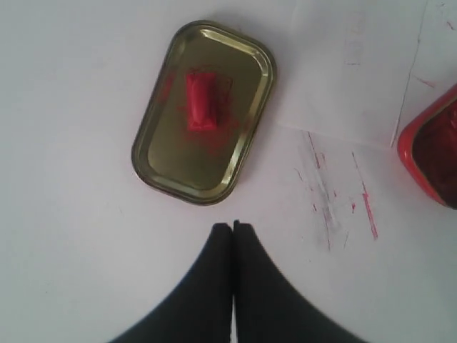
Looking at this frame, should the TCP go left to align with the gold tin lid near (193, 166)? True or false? true
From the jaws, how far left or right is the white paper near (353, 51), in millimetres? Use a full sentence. The left-right offset of the white paper near (353, 51) with respect to the end effector is 99 millimetres right.
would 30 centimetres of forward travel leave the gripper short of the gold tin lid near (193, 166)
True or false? false
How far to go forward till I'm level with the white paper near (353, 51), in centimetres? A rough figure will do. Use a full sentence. To be level with the white paper near (353, 51), the gripper must still advance 19 centimetres.
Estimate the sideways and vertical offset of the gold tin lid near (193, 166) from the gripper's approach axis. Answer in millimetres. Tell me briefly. You'd move 29 millimetres left and 35 millimetres down.
